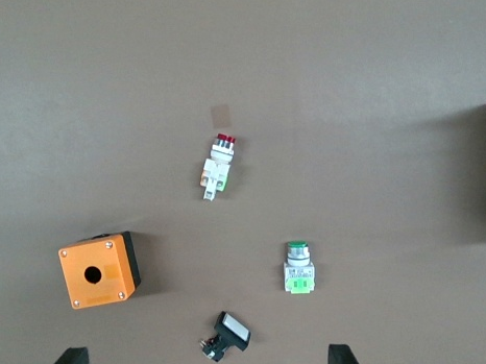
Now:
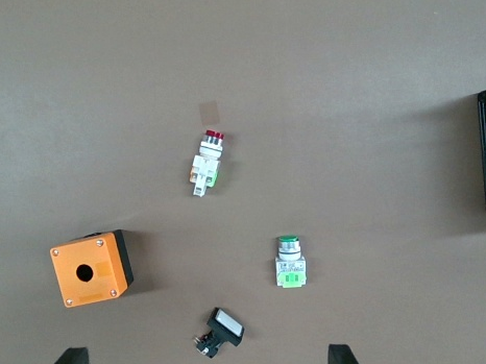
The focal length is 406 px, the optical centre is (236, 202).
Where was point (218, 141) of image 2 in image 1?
[229, 145]
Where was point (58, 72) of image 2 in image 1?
[70, 71]
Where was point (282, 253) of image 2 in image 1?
[290, 259]
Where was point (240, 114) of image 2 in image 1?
[252, 118]
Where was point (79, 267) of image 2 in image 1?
[88, 269]
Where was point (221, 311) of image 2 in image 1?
[228, 315]
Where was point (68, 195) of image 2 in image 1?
[76, 196]
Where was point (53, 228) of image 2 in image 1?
[61, 229]
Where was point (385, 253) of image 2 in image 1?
[393, 261]
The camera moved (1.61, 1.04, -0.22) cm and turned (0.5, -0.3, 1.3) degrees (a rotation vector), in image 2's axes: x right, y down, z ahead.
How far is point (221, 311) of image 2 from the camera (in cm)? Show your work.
Match in image 1: (228, 315)
Lens distortion: small
With the camera's turn undone = (228, 315) rotated by (-0.5, 0.3, -1.3) degrees = (233, 319)
Parallax in x = 233 − 221 = 12 px
Pixels from centre = 233 − 236 = -3 px
Depth = (focal length × move right − pixels from centre × move ahead) / parallax = (406 × 1.61 − (-3) × (-0.22)) / 12 = (653.66 − 0.66) / 12 = 653 / 12 = 54.4 cm
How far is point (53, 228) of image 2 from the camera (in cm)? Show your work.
Match in image 1: (61, 229)
Lens distortion: small
With the camera's turn undone = (61, 229) rotated by (-0.5, 0.3, -1.3) degrees = (64, 236)
Parallax in x = 64 − 53 = 11 px
Pixels from centre = 64 − 236 = -172 px
Depth = (focal length × move right − pixels from centre × move ahead) / parallax = (406 × 1.61 − (-172) × (-0.22)) / 11 = (653.66 − 37.84) / 11 = 615.82 / 11 = 56.0 cm
